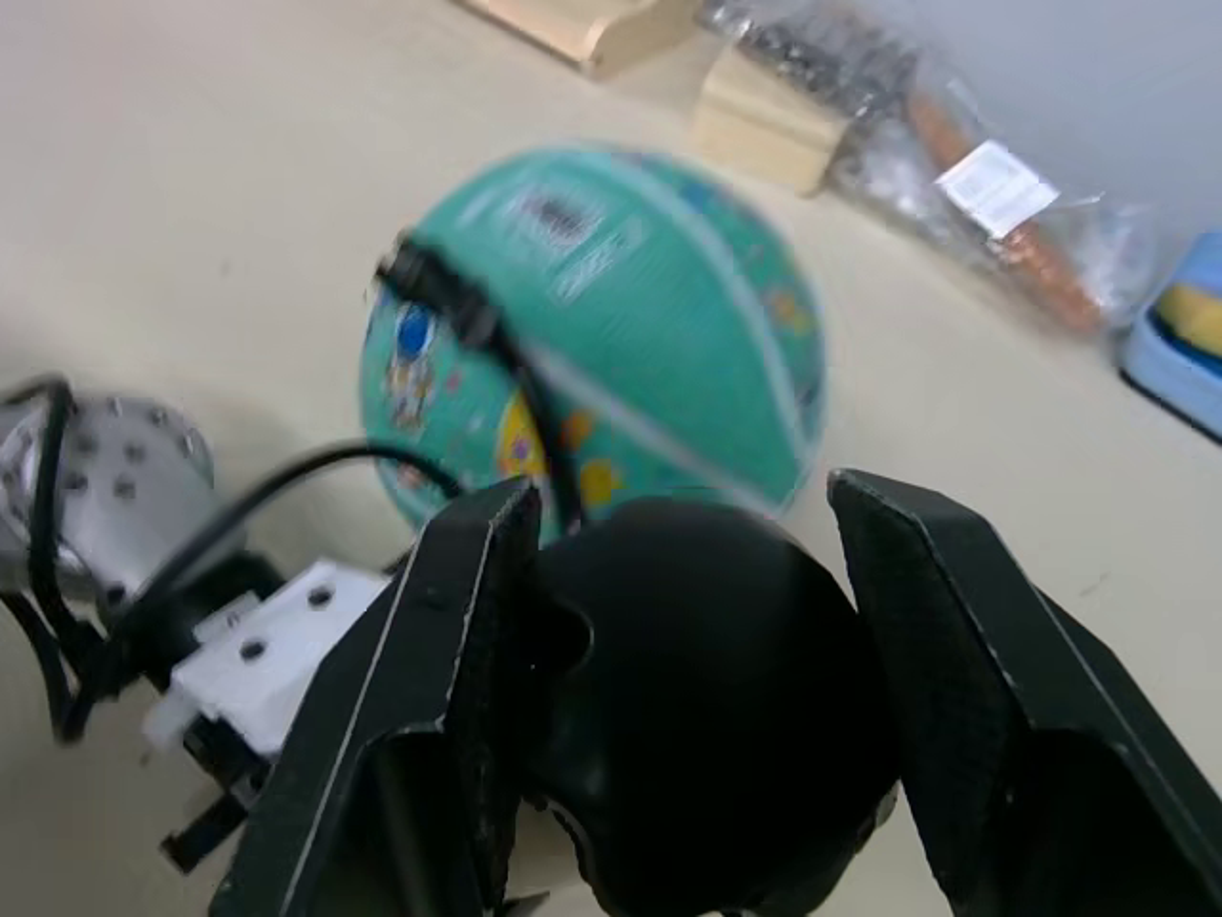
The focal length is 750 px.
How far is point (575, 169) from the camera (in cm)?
23.9
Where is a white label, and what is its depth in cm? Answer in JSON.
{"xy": [990, 186], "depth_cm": 50.3}
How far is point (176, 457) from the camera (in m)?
0.238
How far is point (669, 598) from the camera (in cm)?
7.9
